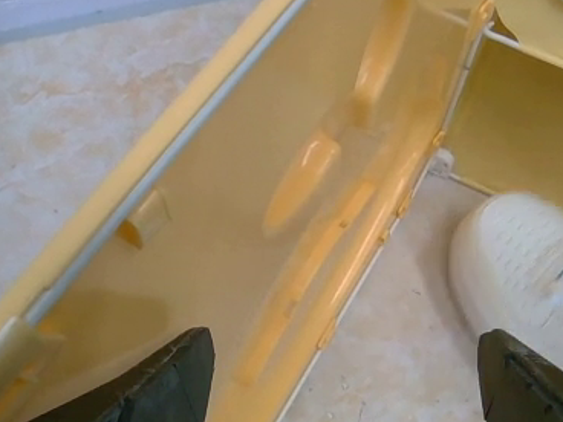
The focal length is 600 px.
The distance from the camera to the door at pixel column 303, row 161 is 0.187 m.
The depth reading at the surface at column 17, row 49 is 0.583 m.
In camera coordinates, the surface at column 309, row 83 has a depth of 0.159 m.
